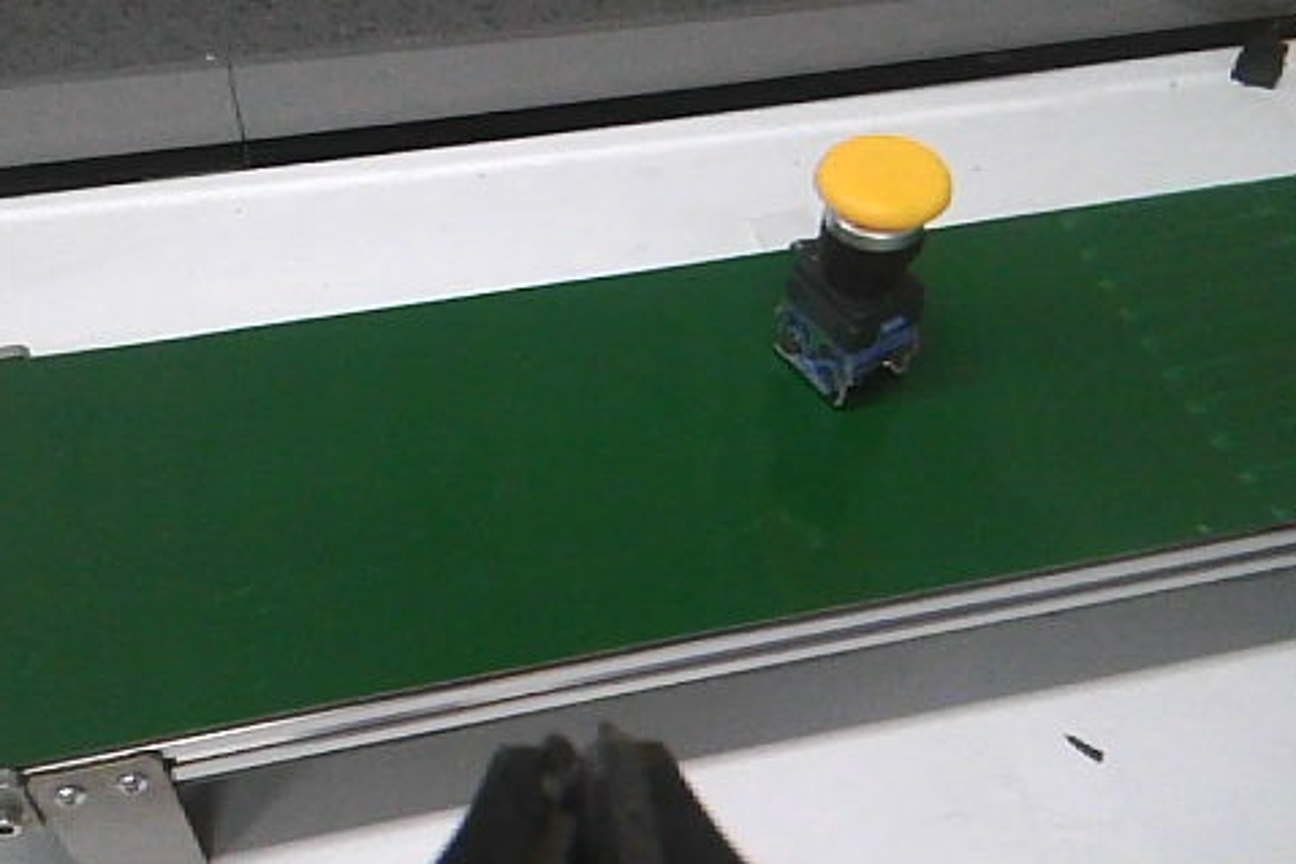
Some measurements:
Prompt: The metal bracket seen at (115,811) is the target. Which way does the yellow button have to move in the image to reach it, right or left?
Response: Left

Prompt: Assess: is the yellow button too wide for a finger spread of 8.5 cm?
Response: No

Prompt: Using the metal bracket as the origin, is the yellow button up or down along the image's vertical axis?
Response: Up

